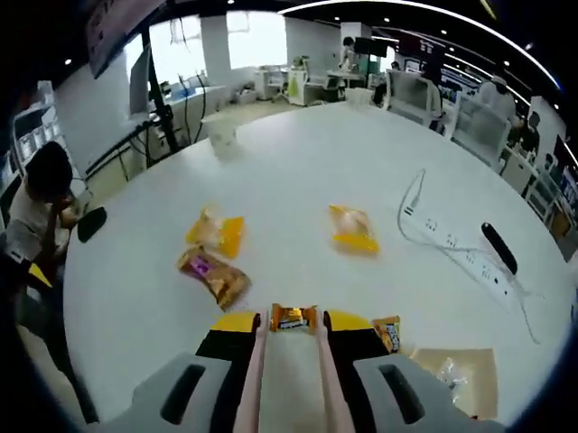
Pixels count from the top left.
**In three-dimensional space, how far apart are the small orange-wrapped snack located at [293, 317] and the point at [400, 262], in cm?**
Approximately 13.8 cm.

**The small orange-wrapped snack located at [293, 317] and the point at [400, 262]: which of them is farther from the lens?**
The point at [400, 262].

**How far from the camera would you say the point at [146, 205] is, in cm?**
Approximately 28.1 cm.

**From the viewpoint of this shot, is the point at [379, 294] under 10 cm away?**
No.

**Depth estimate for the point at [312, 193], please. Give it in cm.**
Approximately 27.9 cm.

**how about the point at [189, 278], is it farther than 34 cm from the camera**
No.

